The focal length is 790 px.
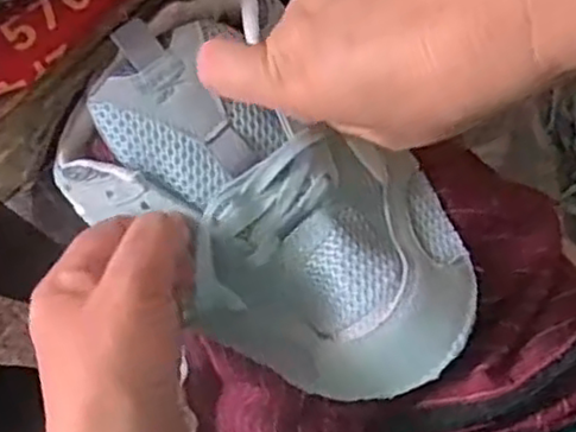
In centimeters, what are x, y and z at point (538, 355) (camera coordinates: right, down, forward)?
(10.8, 6.0, 34.4)

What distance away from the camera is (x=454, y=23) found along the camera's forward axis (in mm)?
255

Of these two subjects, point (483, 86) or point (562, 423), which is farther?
point (562, 423)

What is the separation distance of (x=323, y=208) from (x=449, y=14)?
4.49 inches

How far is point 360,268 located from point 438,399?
6.7 centimetres

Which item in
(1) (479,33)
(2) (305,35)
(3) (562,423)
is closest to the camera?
(1) (479,33)

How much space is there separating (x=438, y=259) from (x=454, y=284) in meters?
0.014

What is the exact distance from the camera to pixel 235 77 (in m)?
0.305

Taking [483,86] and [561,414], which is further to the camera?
[561,414]

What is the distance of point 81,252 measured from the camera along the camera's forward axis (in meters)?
0.329

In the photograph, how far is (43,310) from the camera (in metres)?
0.318

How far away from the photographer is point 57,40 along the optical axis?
0.359 metres

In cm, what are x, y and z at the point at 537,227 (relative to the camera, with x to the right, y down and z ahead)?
(12.4, 0.6, 39.8)

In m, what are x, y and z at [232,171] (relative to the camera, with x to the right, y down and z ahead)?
(-0.025, -0.019, 0.347)

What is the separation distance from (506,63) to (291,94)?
7.7 centimetres

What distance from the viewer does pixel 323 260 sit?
1.133ft

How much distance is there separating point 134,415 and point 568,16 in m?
0.197

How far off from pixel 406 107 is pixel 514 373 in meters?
0.138

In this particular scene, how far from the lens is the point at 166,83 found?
1.139ft

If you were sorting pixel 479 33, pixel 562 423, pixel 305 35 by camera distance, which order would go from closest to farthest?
pixel 479 33 < pixel 305 35 < pixel 562 423

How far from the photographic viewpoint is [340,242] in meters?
0.344

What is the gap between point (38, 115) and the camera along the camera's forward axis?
0.383m

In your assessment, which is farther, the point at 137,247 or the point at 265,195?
the point at 265,195
